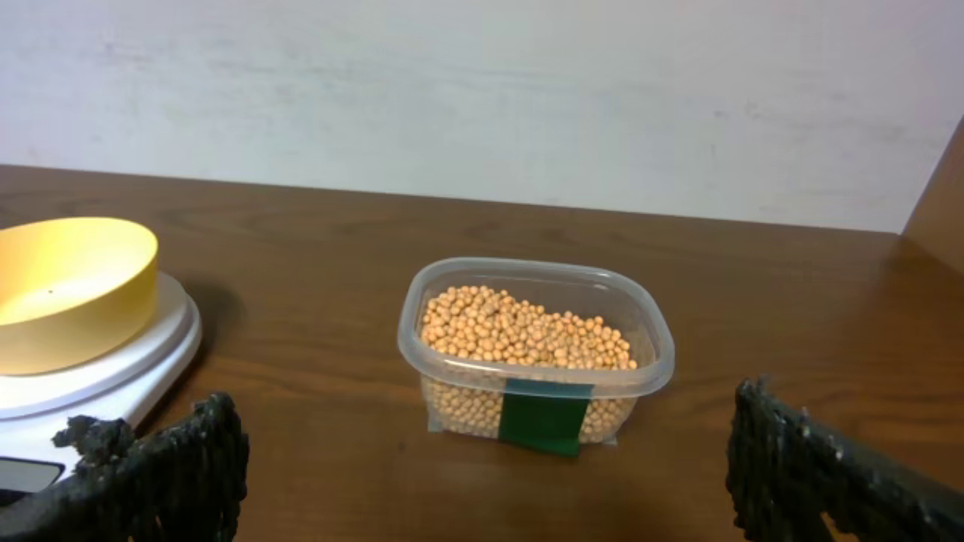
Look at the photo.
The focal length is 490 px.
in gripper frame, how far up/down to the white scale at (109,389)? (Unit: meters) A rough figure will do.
down by 0.11 meters
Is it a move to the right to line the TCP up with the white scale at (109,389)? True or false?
false
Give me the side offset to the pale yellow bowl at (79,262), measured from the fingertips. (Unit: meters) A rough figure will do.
left by 0.27 meters
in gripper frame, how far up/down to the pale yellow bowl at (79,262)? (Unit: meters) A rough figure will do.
down by 0.06 meters
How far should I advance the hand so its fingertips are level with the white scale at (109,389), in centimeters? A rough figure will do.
15 centimeters
